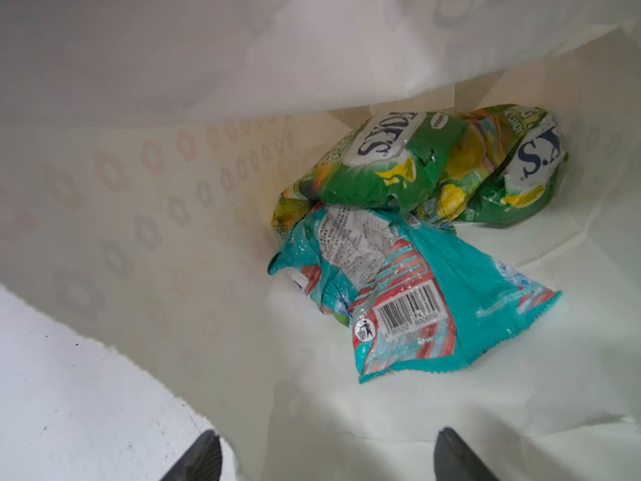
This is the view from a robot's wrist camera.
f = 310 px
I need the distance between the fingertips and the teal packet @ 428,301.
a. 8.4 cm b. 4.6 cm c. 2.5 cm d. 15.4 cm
a
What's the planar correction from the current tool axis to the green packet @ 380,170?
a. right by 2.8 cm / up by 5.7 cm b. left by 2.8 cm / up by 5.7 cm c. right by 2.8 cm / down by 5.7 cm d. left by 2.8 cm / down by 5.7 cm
a
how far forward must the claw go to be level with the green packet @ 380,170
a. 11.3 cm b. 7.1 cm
a
